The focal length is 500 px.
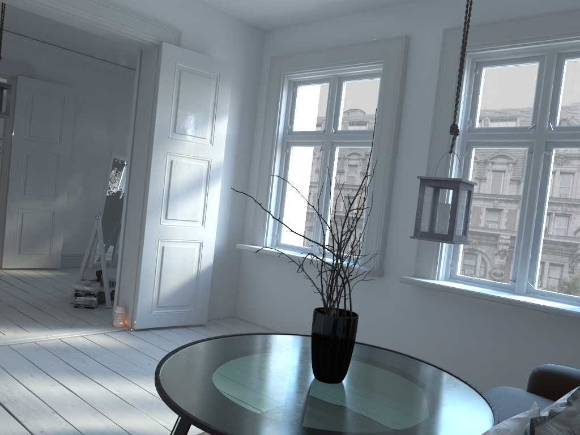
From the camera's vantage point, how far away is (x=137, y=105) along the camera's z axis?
4.22 m

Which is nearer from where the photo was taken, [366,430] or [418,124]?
[366,430]

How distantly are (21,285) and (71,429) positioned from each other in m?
3.50

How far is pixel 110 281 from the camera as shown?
4.93 m

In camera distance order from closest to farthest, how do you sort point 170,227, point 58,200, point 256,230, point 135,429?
1. point 135,429
2. point 170,227
3. point 256,230
4. point 58,200

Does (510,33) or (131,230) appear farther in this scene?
(131,230)

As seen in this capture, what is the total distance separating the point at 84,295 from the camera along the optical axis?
15.3ft

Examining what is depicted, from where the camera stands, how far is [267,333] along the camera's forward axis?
8.45ft

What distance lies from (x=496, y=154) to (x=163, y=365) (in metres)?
2.63

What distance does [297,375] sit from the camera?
2.00m

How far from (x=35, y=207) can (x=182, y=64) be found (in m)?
3.32

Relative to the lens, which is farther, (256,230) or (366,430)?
(256,230)

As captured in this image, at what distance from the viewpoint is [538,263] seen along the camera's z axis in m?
3.24

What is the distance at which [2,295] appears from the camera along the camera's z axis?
4.83 metres

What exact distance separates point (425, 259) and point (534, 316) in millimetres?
793

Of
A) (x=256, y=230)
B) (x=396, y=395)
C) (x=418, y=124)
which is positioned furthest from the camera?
(x=256, y=230)

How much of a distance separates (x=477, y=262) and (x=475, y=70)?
1.34 m

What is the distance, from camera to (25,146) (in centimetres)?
612

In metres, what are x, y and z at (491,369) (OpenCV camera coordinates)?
(1.34, 0.94, 3.33)

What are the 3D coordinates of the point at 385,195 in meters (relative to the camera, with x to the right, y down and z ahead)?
(0.73, -0.24, 3.84)

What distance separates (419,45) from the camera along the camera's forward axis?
377 cm

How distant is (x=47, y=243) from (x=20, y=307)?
213 centimetres

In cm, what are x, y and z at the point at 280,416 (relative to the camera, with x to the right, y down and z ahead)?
(-3, 60, 160)
